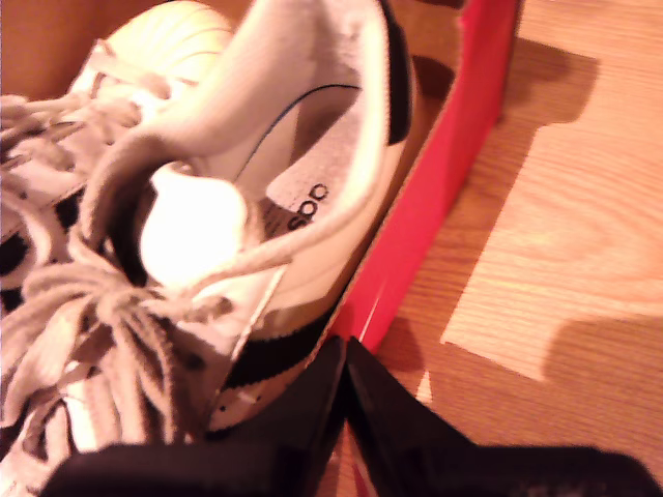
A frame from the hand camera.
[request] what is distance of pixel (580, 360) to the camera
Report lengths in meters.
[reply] The depth is 0.185 m.
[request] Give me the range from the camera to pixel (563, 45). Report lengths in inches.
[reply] 9.6 in from the camera.
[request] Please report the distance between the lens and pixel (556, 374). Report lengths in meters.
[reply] That's 0.185 m.
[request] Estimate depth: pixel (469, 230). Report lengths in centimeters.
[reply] Depth: 21.4 cm.
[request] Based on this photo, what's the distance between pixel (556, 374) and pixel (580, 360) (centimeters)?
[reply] I'd say 1.1 cm.
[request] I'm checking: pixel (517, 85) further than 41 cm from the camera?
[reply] no
